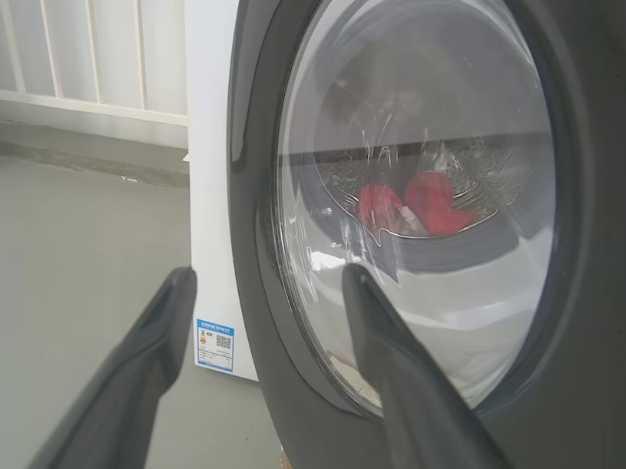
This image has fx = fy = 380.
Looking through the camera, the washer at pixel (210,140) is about 47 cm away.
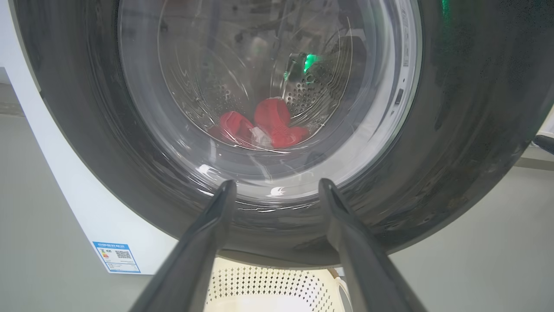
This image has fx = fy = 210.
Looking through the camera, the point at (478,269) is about 65 cm away.
